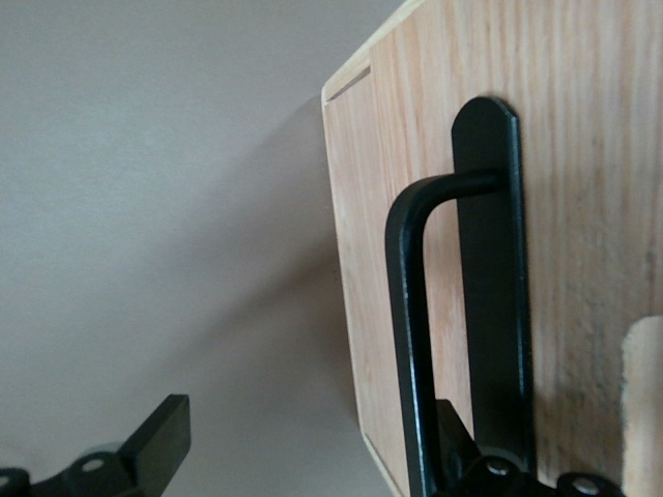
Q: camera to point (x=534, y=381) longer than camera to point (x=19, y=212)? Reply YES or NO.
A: NO
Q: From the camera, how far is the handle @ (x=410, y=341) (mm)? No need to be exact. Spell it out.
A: one hundred twenty-three millimetres
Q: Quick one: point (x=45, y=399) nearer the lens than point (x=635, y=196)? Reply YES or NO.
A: NO
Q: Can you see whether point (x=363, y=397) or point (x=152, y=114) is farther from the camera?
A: point (x=363, y=397)
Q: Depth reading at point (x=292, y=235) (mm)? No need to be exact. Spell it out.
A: three hundred fifty millimetres
